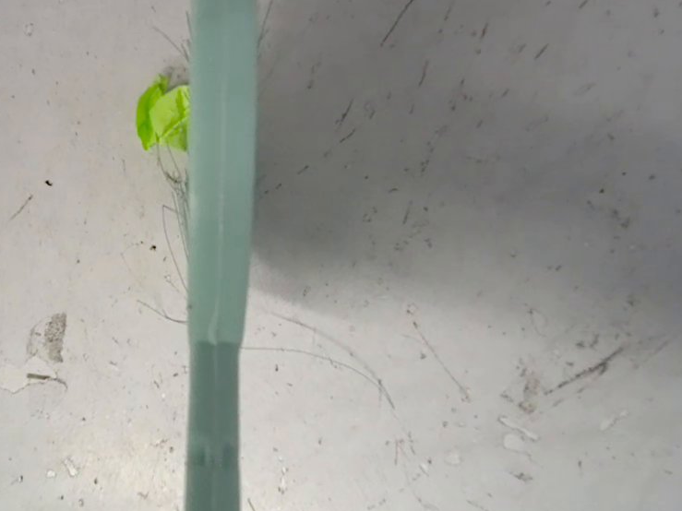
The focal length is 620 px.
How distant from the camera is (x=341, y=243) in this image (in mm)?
214

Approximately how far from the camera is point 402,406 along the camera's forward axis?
211 mm

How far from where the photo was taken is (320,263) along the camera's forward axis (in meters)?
0.215

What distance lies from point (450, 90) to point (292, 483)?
132 millimetres

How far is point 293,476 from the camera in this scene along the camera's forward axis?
0.708ft

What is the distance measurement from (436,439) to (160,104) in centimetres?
14.2

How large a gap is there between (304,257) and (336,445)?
0.197ft

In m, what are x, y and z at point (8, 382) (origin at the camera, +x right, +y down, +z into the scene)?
(-0.134, 0.049, 0.231)

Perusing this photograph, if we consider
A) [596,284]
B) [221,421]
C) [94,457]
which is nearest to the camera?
[221,421]

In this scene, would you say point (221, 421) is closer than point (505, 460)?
Yes

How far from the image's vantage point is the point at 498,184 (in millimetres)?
208

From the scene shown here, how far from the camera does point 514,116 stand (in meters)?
0.208

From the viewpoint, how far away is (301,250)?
0.216m

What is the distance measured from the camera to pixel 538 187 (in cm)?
20.7

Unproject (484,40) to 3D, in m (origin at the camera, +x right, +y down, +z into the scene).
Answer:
(0.042, -0.063, 0.209)

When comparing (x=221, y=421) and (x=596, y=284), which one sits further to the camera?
(x=596, y=284)

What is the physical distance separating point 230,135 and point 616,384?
0.514ft

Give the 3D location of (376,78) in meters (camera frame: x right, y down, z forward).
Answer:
(0.010, -0.054, 0.213)

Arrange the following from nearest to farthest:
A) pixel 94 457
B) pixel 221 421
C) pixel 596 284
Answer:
pixel 221 421, pixel 596 284, pixel 94 457

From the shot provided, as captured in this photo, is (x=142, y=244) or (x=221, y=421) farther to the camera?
(x=142, y=244)

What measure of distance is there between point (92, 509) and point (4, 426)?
49mm

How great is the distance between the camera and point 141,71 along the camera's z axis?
22.4 centimetres

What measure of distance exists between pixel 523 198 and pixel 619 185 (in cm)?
2.5
